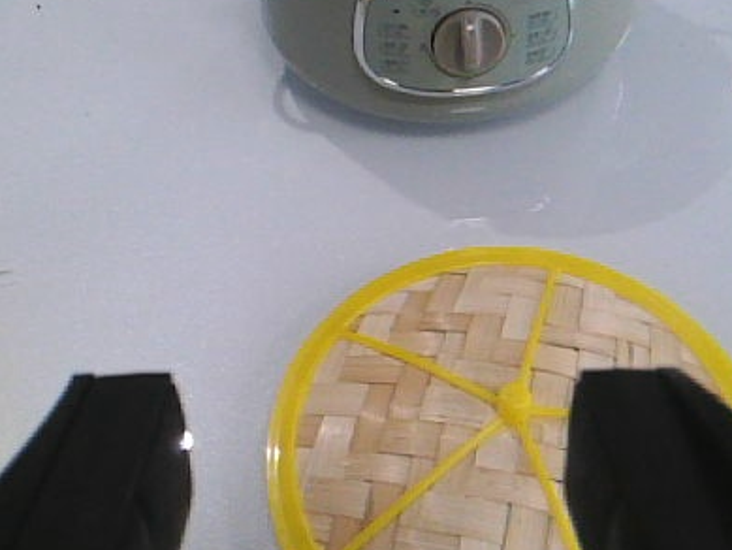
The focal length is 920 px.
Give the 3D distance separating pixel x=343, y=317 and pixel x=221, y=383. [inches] Close to 2.8 inches.
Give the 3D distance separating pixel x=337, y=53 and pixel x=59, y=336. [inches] Close to 8.7 inches.
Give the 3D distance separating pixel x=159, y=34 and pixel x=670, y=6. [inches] Close to 14.5 inches.
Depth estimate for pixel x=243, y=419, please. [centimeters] The camera is 46.0 centimeters from pixel x=243, y=419.
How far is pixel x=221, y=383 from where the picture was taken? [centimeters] 47.3 centimeters from the camera.
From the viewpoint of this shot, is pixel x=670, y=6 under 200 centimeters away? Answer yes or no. Yes.
